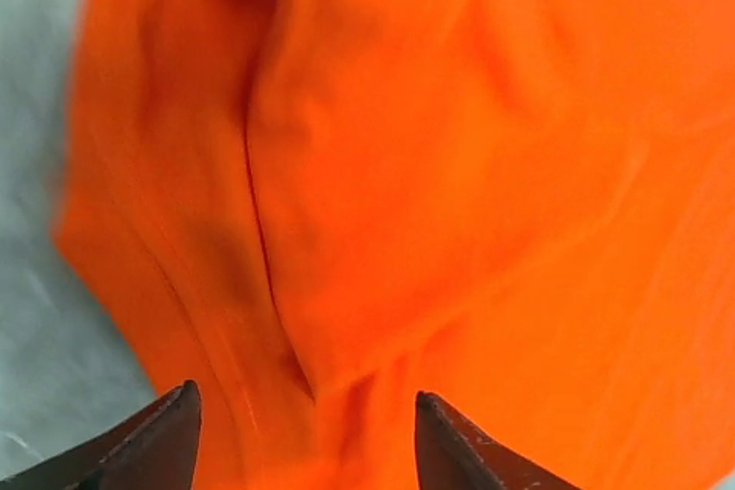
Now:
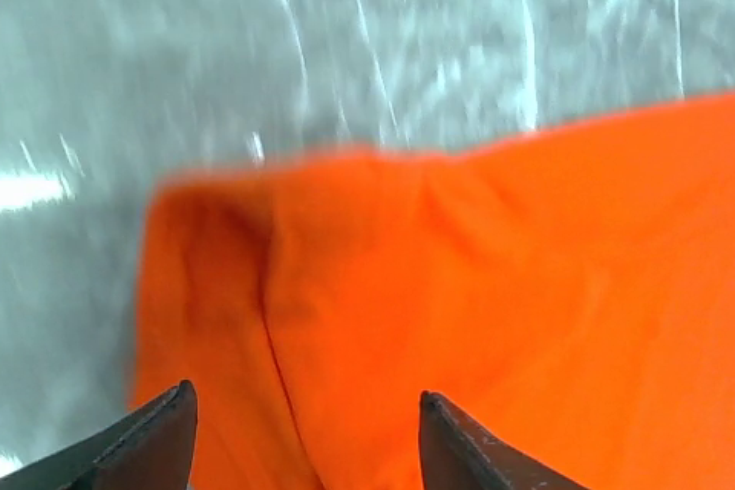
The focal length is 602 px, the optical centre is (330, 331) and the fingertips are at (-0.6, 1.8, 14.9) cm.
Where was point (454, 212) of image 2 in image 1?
[497, 35]
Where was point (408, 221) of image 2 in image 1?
[442, 36]
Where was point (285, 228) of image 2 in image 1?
[288, 9]
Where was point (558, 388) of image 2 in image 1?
[569, 280]
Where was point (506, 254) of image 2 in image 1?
[544, 103]
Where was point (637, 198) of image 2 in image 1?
[695, 62]
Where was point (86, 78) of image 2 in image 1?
out of view
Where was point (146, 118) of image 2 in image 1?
out of view
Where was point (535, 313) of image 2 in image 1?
[563, 184]
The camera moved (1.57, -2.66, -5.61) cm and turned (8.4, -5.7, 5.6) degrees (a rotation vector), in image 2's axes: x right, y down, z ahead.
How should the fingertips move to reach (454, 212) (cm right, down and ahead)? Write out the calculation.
In image 1: (497, 35)
Lens distortion: small
Without the rotation = (497, 35) rotated by (-8.4, 5.7, -5.6) degrees = (526, 114)
Shift in y = 114 - 212 = -98 px
Pixels from centre = 114 - 331 = -217 px
Depth = (focal length * move down - pixels from centre * move ahead) / shift = (602 * (-2.66) - (-217) * (-5.61)) / (-98) = (-1601.32 - 1217.37) / (-98) = -2818.69 / (-98) = 28.8 cm
Right of the camera = (x - centre x) * depth / focal length = (454 - 330) * 28.8 / 602 = 5.9 cm
Down from the camera = (y - centre y) * depth / focal length = (212 - 331) * 28.8 / 602 = -5.7 cm
From the fingertips = (right, down, depth) - fingertips = (5.9, -5.7, 28.8) - (-0.6, 1.8, 14.9) = (6.5, -7.5, 13.9) cm
Is that point where the fingertips would close? no
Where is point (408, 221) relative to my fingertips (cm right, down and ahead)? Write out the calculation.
In image 1: (442, 36)
Lens distortion: small
Without the rotation = (442, 36) rotated by (-8.4, 5.7, -5.6) degrees = (472, 122)
Shift in y = 122 - 221 = -99 px
Pixels from centre = 122 - 331 = -209 px
Depth = (focal length * move down - pixels from centre * move ahead) / shift = (602 * (-2.66) - (-209) * (-5.61)) / (-99) = (-1601.32 - 1172.49) / (-99) = -2773.81 / (-99) = 28.0 cm
Right of the camera = (x - centre x) * depth / focal length = (408 - 330) * 28.0 / 602 = 3.6 cm
Down from the camera = (y - centre y) * depth / focal length = (221 - 331) * 28.0 / 602 = -5.1 cm
From the fingertips = (right, down, depth) - fingertips = (3.6, -5.1, 28.0) - (-0.6, 1.8, 14.9) = (4.2, -6.9, 13.1) cm
Is that point where the fingertips would close? no
